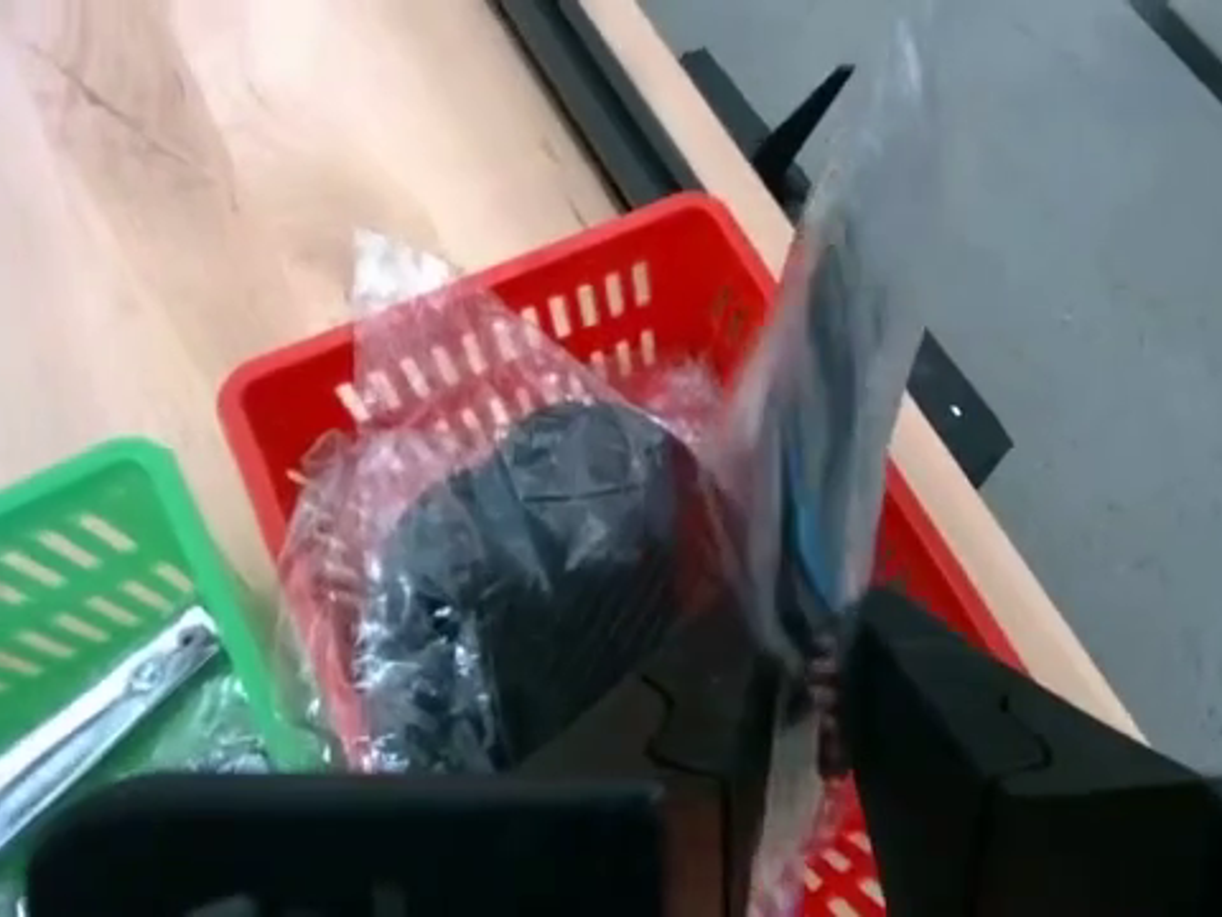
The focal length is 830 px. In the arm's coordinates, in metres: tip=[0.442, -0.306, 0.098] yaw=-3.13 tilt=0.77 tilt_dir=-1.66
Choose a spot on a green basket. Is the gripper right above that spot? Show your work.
Green basket: at (57, 571)
Going straight down, the gripper lands at: (803, 602)
Gap right in the image ≈ -0.139 m
Gap up in the image ≈ 0.019 m
Image right, in the arm's axes = (cos(yaw), sin(yaw)) = (cos(-3.13), sin(-3.13)) = (-1.000, -0.012)
Image up, in the arm's axes = (-sin(yaw), cos(yaw)) = (0.012, -1.000)
Move = gap right * image right + gap up * image up = -0.139 * (-1.000, -0.012) + 0.019 * (0.012, -1.000) = (0.139, -0.017) m
Target = tip + move = (0.442, -0.306) + (0.139, -0.017) = (0.581, -0.323) m
Length of the move = sqrt(0.139^2 + (-0.017)^2) = 0.140 m
Lined up (within 0.02 m)? 0.140 >= 0.02, so no
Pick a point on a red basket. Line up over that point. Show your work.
Red basket: at (653, 289)
Going straight down, the gripper lands at: (803, 602)
Gap right in the image ≈ -0.023 m
Gap up in the image ≈ 0.089 m
Image right, in the arm's axes = (cos(yaw), sin(yaw)) = (cos(-3.13), sin(-3.13)) = (-1.000, -0.012)
Image up, in the arm's axes = (-sin(yaw), cos(yaw)) = (0.012, -1.000)
Move = gap right * image right + gap up * image up = -0.023 * (-1.000, -0.012) + 0.089 * (0.012, -1.000) = (0.024, -0.089) m
Target = tip + move = (0.442, -0.306) + (0.024, -0.089) = (0.466, -0.395) m
Length of the move = sqrt(0.024^2 + (-0.089)^2) = 0.092 m
Lined up before the move (within 0.02 m)? 0.092 >= 0.02, so no
